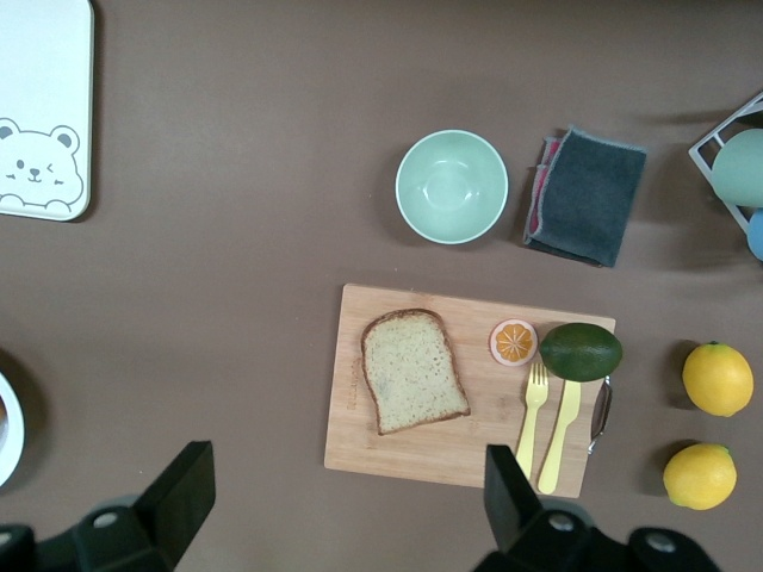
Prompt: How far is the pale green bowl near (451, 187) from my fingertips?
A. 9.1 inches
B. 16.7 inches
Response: B

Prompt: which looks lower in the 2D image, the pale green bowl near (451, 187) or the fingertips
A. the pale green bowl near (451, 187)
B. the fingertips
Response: B

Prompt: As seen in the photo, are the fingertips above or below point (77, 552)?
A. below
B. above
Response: B

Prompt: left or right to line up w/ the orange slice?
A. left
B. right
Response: B

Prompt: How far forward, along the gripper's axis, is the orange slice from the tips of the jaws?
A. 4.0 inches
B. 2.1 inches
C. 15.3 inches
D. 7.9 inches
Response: C

